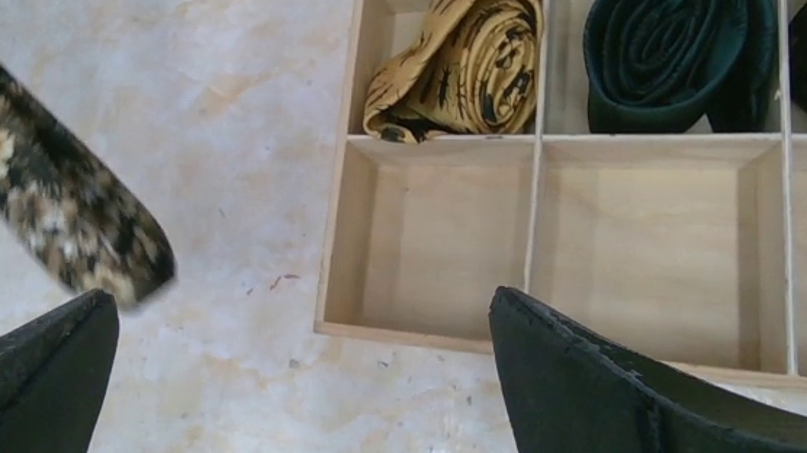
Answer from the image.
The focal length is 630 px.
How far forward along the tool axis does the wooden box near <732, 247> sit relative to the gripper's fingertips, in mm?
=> 114mm.
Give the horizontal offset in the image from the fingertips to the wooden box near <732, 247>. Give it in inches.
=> Right: 8.6in.
